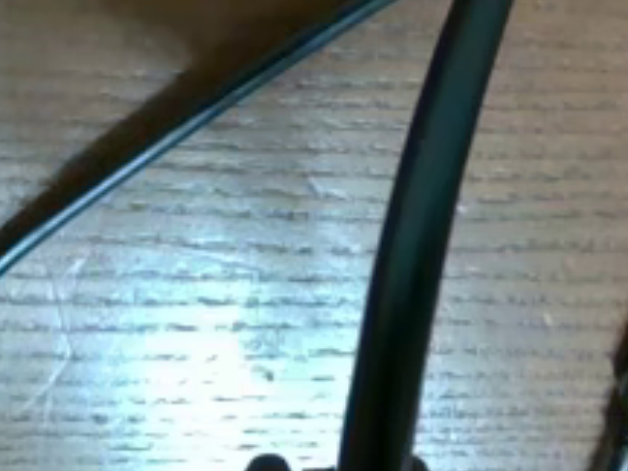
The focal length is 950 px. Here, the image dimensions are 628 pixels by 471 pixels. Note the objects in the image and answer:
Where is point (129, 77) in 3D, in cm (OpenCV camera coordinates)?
(-2.6, -2.2, 13.2)

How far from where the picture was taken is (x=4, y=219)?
138 mm

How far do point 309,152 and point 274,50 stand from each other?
0.017m

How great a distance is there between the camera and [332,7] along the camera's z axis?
0.132 metres

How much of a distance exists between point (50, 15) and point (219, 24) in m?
0.023

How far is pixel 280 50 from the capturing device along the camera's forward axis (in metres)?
0.132

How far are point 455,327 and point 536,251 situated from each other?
1.8 centimetres

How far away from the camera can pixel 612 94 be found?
143mm

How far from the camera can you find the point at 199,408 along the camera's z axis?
15.4 cm

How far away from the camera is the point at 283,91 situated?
0.136 m

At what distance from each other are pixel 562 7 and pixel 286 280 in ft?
0.192

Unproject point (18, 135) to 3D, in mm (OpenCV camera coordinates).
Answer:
(-41, -14, 133)

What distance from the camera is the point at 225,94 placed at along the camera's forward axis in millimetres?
133

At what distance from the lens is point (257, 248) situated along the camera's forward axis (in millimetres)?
145

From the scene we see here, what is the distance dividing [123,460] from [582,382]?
78 mm

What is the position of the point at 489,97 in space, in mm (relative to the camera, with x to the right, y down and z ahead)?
(26, -21, 141)

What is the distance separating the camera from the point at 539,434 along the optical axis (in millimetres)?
166

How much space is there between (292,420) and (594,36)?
78 mm

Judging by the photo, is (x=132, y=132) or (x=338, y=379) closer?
(x=132, y=132)
